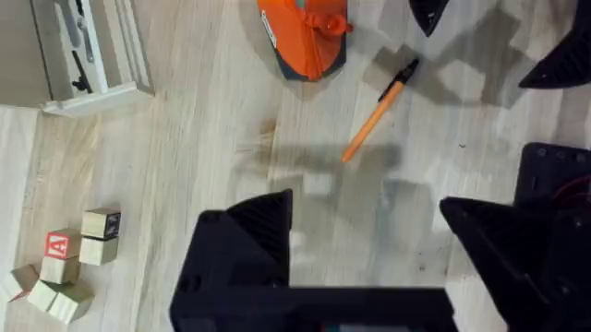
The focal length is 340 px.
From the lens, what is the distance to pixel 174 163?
0.431m

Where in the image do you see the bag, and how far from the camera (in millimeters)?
(303, 34), 332 millimeters

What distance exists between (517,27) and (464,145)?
0.148m

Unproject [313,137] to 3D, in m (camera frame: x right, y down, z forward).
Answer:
(0.025, -0.039, 0.413)

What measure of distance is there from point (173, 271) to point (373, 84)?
345 millimetres

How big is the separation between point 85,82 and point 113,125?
6.3 cm

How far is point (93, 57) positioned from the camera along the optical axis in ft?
1.297

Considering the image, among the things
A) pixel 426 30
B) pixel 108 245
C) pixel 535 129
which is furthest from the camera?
pixel 108 245

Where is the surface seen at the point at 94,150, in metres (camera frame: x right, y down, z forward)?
(-0.261, -0.025, 0.442)

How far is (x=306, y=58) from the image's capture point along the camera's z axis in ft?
1.165

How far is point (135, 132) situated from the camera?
43.6 centimetres

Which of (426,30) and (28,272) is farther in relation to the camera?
(28,272)

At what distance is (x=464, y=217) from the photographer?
187mm

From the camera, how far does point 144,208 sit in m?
0.436

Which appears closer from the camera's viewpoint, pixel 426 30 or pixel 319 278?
pixel 426 30

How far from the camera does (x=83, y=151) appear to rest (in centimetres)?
44.4

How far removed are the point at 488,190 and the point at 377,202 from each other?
0.130 m

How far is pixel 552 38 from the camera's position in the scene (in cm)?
38.5

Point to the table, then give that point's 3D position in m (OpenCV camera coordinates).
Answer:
(204, 138), at (-0.112, -0.039, 0.427)
